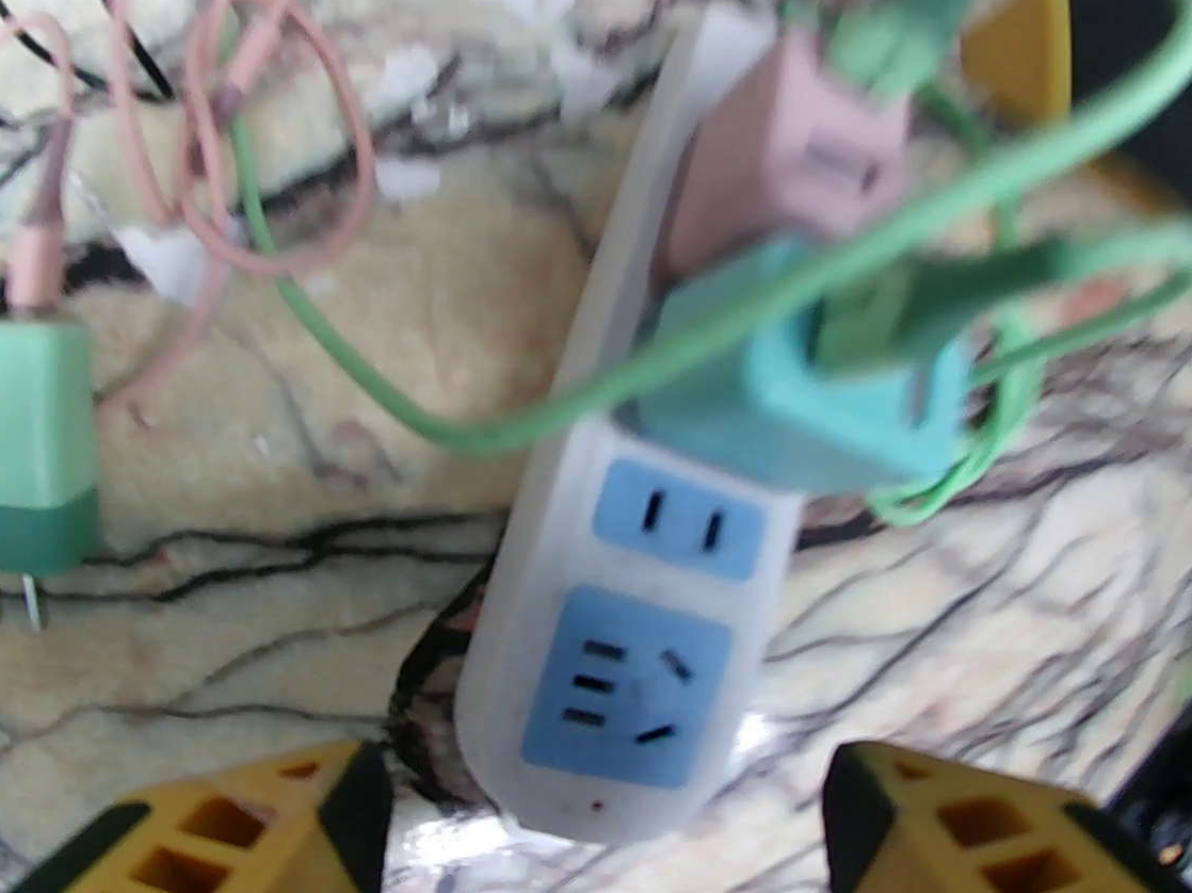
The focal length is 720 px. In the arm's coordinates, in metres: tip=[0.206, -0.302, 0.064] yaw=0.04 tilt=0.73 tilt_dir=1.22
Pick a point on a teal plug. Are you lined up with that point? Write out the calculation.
Teal plug: pixel (832, 406)
Going straight down, the gripper lands at: (529, 723)
Offset right in the image: about 0.027 m
Offset up in the image: about 0.047 m
Image right, in the arm's axes = (cos(yaw), sin(yaw)) = (cos(0.04), sin(0.04)) = (0.999, 0.040)
Image up, in the arm's axes = (-sin(yaw), cos(yaw)) = (-0.040, 0.999)
Move = offset right * image right + offset up * image up = 0.027 * (0.999, 0.040) + 0.047 * (-0.040, 0.999) = (0.025, 0.048) m
Target = tip + move = (0.206, -0.302) + (0.025, 0.048) = (0.231, -0.254) m
Distance to move = sqrt(0.025^2 + 0.048^2) = 0.054 m
Lined up (within 0.02 m)? 0.054 >= 0.02, so no
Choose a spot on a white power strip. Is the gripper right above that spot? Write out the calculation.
White power strip: pixel (629, 598)
Going straight down, the gripper lands at: (529, 723)
Offset right in the image: about 0.018 m
Offset up in the image: about 0.021 m
Image right, in the arm's axes = (cos(yaw), sin(yaw)) = (cos(0.04), sin(0.04)) = (0.999, 0.040)
Image up, in the arm's axes = (-sin(yaw), cos(yaw)) = (-0.040, 0.999)
Move = offset right * image right + offset up * image up = 0.018 * (0.999, 0.040) + 0.021 * (-0.040, 0.999) = (0.017, 0.022) m
Target = tip + move = (0.206, -0.302) + (0.017, 0.022) = (0.223, -0.280) m
Distance to move = sqrt(0.017^2 + 0.022^2) = 0.028 m
Lined up (within 0.02 m)? 0.028 >= 0.02, so no
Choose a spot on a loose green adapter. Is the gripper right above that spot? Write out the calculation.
Loose green adapter: pixel (37, 438)
Going straight down, the gripper lands at: (529, 723)
Offset right in the image: about -0.089 m
Offset up in the image: about 0.044 m
Image right, in the arm's axes = (cos(yaw), sin(yaw)) = (cos(0.04), sin(0.04)) = (0.999, 0.040)
Image up, in the arm's axes = (-sin(yaw), cos(yaw)) = (-0.040, 0.999)
Move = offset right * image right + offset up * image up = -0.089 * (0.999, 0.040) + 0.044 * (-0.040, 0.999) = (-0.091, 0.040) m
Target = tip + move = (0.206, -0.302) + (-0.091, 0.040) = (0.115, -0.262) m
Distance to move = sqrt((-0.091)^2 + 0.040^2) = 0.099 m
Lined up (within 0.02 m)? 0.099 >= 0.02, so no
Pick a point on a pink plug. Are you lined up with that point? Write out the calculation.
Pink plug: pixel (810, 161)
Going straight down, the gripper lands at: (529, 723)
Offset right in the image: about 0.026 m
Offset up in the image: about 0.082 m
Image right, in the arm's axes = (cos(yaw), sin(yaw)) = (cos(0.04), sin(0.04)) = (0.999, 0.040)
Image up, in the arm's axes = (-sin(yaw), cos(yaw)) = (-0.040, 0.999)
Move = offset right * image right + offset up * image up = 0.026 * (0.999, 0.040) + 0.082 * (-0.040, 0.999) = (0.023, 0.083) m
Target = tip + move = (0.206, -0.302) + (0.023, 0.083) = (0.229, -0.219) m
Distance to move = sqrt(0.023^2 + 0.083^2) = 0.086 m
Lined up (within 0.02 m)? 0.086 >= 0.02, so no
